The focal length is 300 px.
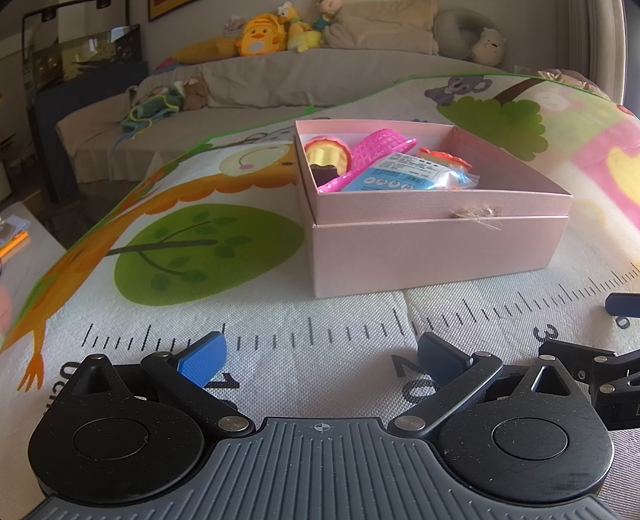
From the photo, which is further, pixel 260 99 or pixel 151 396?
pixel 260 99

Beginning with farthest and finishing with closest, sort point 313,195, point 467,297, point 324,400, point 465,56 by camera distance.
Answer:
1. point 465,56
2. point 467,297
3. point 313,195
4. point 324,400

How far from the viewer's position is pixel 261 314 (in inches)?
6.75

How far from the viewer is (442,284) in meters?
0.19

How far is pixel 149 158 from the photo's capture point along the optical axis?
3.026 feet

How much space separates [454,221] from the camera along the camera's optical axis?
0.16m

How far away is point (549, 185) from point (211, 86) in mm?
1656

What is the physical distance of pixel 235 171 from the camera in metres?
0.35

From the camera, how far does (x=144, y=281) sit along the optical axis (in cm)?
19.4

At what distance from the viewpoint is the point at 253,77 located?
122.6cm

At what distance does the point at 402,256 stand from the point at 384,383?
72 mm

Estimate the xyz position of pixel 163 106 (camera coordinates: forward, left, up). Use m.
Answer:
(1.187, 0.779, 0.776)

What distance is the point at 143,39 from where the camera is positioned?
155.9 cm

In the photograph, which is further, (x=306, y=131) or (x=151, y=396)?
(x=306, y=131)

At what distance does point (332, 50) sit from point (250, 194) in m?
1.09

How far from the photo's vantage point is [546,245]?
0.595 ft

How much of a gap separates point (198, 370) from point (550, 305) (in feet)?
0.73

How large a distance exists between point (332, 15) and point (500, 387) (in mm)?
1496

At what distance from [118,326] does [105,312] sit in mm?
23

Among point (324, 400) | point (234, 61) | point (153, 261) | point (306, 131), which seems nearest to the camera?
point (324, 400)

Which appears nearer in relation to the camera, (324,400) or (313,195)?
(324,400)

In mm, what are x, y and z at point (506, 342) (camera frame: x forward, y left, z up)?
(148, -110, -47)

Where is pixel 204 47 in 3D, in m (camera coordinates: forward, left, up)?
(1.245, 0.645, 1.198)
